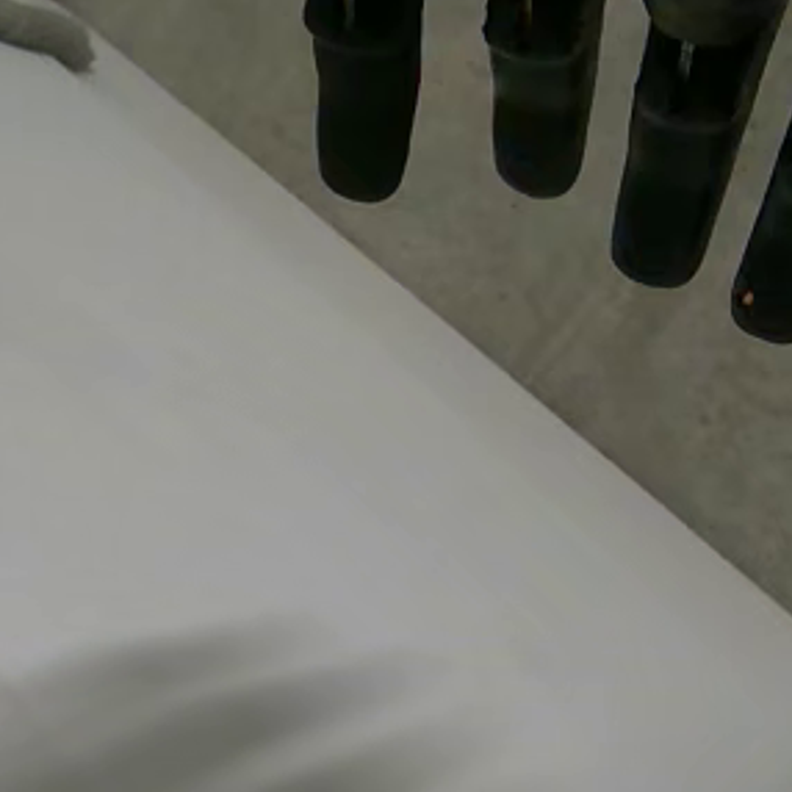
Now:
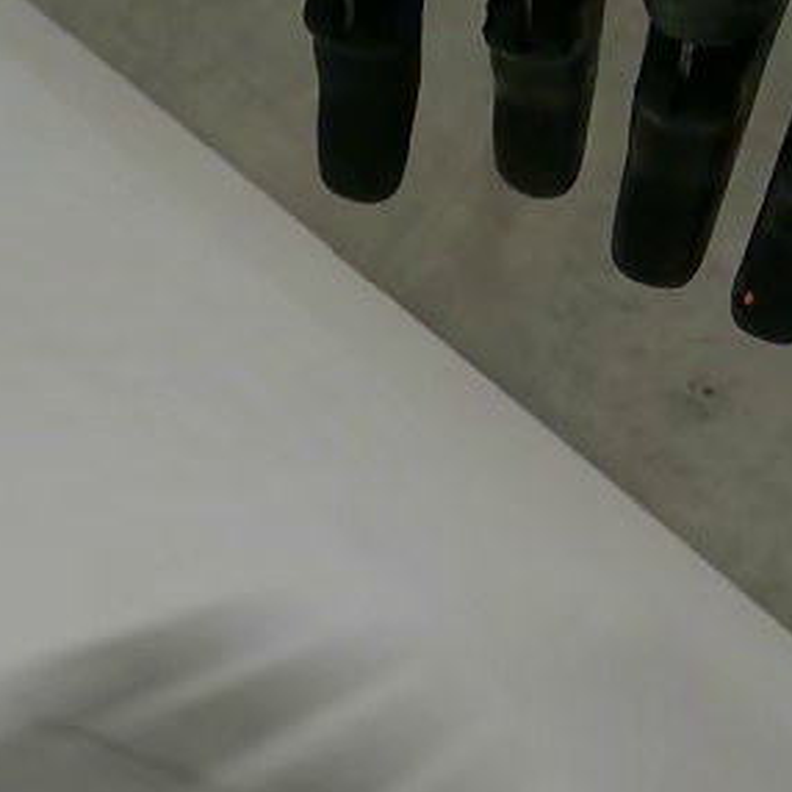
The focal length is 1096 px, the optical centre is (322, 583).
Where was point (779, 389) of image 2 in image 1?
out of view
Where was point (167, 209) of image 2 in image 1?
[326, 314]
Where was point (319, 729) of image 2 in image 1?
out of view
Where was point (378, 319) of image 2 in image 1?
[525, 421]
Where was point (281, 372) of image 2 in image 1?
[443, 482]
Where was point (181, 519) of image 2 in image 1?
[367, 643]
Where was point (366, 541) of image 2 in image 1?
[539, 663]
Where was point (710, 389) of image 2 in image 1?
out of view
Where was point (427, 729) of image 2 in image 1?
out of view
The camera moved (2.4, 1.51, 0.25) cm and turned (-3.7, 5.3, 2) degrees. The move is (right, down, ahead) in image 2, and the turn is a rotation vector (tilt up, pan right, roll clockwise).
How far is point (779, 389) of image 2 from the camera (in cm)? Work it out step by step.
In image 1: out of view, so can't triangulate
Depth by eye: about 62.0 cm
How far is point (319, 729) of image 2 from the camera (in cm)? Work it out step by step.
In image 1: out of view, so can't triangulate
Depth by eye: about 26.2 cm
